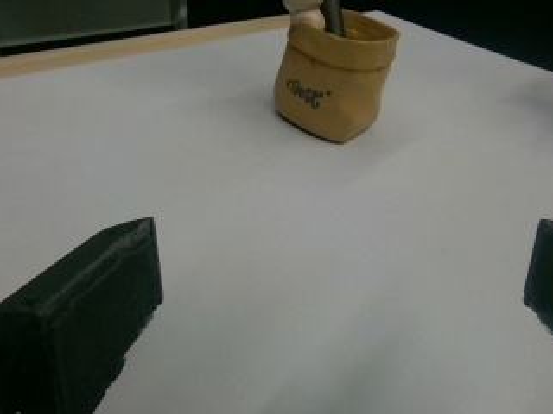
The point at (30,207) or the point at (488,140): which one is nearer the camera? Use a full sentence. The point at (30,207) and the point at (488,140) differ in depth, and the closer of them is the point at (30,207).
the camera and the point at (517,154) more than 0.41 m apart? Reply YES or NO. NO.
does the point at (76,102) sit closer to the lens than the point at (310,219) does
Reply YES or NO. NO.
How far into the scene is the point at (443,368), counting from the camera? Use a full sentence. Measured from the camera, the point at (443,368) is 0.16 m away.
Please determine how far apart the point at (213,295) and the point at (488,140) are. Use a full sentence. The distance from the point at (213,295) to the point at (488,140) is 0.28 m.
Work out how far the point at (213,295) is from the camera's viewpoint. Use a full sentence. Along the camera's viewing axis, the point at (213,295) is 0.18 m out.
